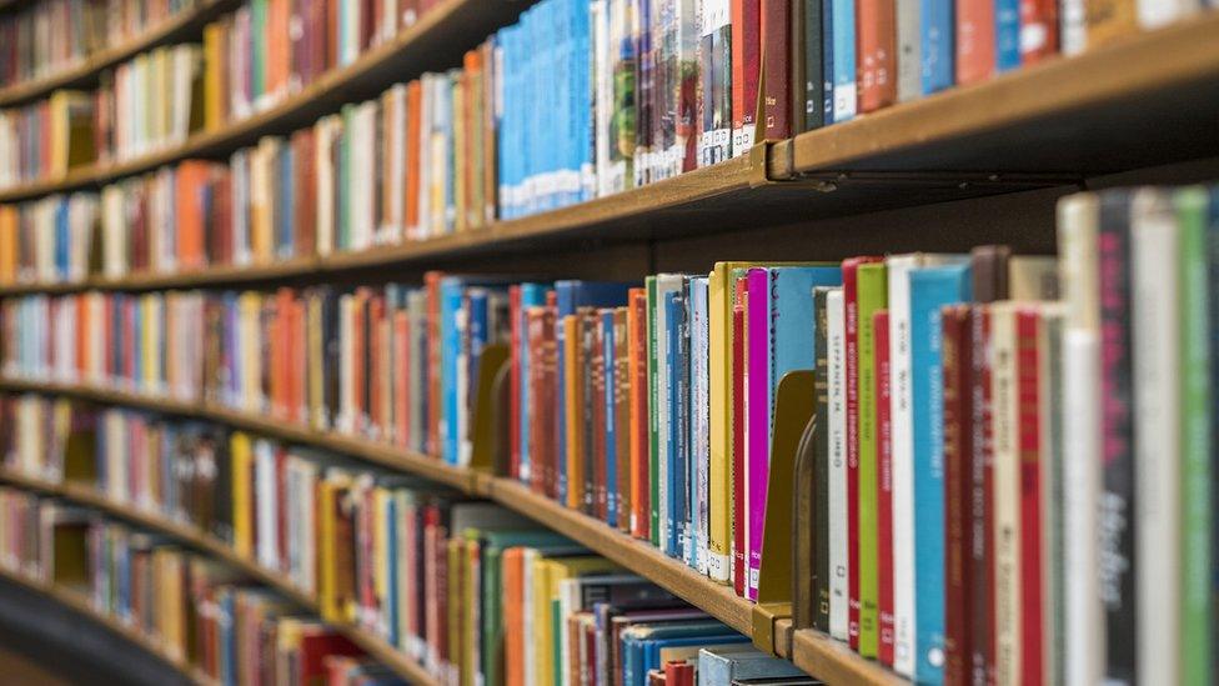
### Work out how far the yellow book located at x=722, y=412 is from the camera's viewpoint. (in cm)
152.9 cm

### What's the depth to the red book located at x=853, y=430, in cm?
132.1 cm

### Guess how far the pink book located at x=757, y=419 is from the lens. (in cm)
147.2 cm

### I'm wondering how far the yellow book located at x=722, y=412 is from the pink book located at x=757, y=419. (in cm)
6.1 cm

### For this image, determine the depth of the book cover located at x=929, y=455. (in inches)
48.6 in

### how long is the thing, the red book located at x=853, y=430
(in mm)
241 mm

